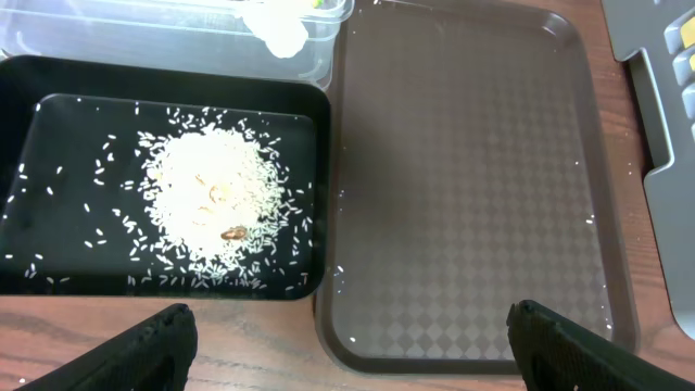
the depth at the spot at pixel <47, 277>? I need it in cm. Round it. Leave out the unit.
27
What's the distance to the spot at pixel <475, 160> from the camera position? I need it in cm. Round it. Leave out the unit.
36
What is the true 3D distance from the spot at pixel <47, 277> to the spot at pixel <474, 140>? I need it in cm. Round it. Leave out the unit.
40
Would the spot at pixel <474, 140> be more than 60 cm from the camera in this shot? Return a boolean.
false
